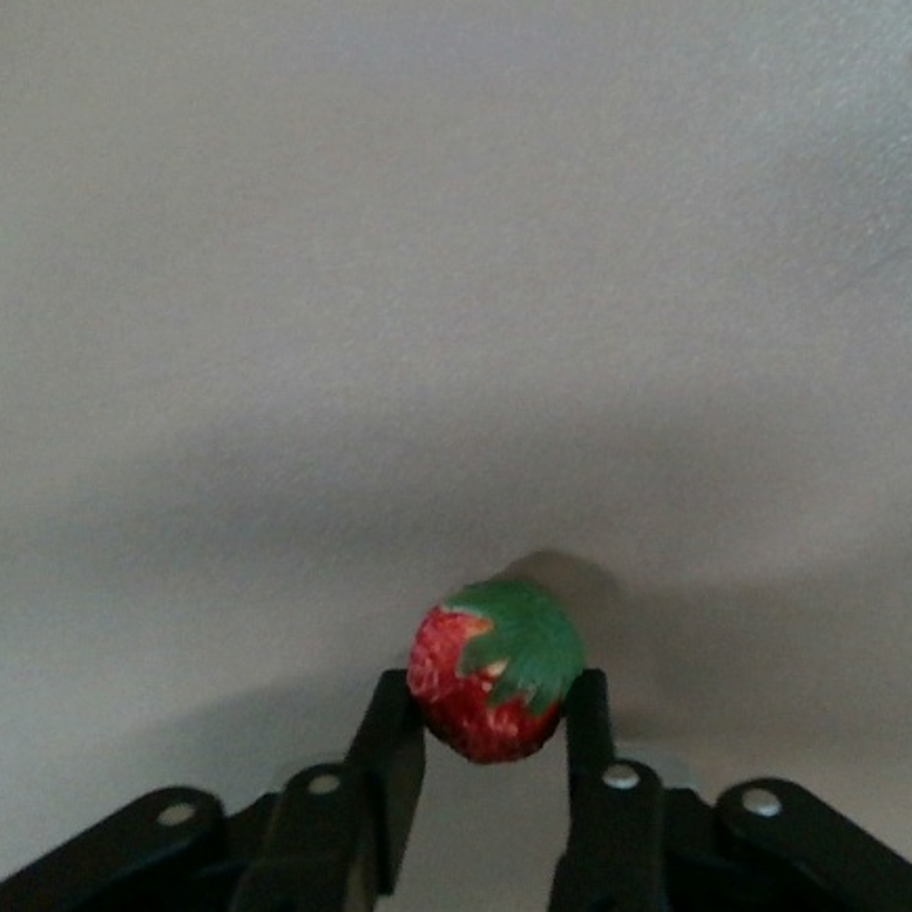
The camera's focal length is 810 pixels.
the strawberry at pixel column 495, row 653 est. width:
31 millimeters
